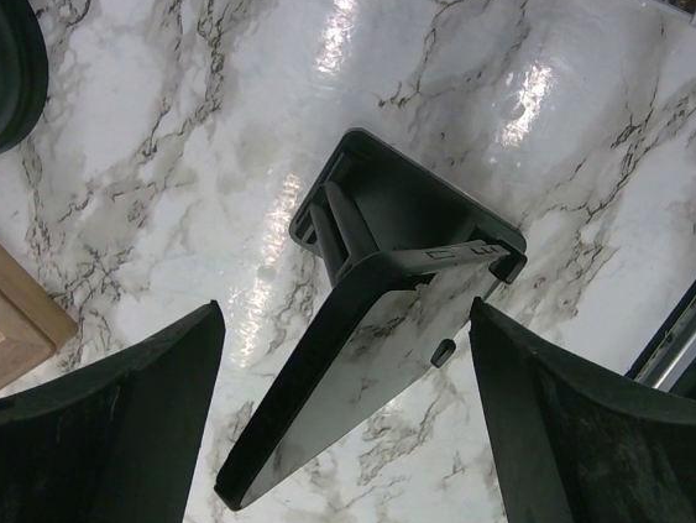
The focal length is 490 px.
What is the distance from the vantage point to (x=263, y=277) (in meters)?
0.28

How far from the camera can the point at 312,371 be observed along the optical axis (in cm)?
9.6

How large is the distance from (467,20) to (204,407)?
0.659 ft

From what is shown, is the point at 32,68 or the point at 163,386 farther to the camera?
the point at 32,68

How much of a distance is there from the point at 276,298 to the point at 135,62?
5.71 inches

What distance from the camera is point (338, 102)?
9.54 inches

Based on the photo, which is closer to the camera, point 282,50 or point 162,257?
point 282,50

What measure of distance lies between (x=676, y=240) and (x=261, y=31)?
24.3 centimetres

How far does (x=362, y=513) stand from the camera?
1.163 feet

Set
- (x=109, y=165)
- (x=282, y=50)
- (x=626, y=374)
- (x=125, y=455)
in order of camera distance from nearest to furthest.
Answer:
(x=125, y=455), (x=282, y=50), (x=109, y=165), (x=626, y=374)

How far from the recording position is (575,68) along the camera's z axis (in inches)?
8.93

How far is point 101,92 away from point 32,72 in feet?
0.10

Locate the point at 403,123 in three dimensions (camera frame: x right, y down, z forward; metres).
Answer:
(0.028, -0.070, 0.244)

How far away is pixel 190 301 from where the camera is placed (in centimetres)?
29.5

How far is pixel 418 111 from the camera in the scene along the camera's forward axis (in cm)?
24.1

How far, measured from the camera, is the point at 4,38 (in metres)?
0.23

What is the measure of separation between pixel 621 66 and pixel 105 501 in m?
0.26

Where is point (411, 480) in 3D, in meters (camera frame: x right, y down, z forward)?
(0.044, 0.152, 0.338)

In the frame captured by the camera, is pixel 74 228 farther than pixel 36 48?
Yes

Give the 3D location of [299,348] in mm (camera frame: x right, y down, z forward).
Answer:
(-9, 17, 96)

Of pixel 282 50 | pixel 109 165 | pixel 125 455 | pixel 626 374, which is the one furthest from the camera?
pixel 626 374

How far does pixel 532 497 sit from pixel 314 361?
0.05m

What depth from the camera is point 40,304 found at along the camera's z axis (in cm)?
29.2
